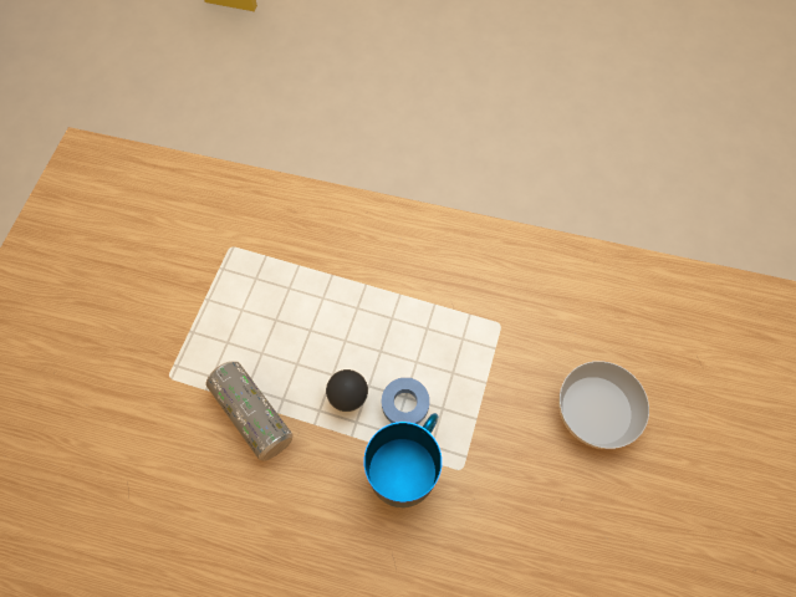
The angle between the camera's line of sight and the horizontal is 66 degrees.
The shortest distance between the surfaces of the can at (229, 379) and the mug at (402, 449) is 4.1 inches.
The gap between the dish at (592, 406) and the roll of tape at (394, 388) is 6.8 inches.
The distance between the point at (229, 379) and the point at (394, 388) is 8.7 inches.
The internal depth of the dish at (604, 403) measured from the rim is 1.4 inches.
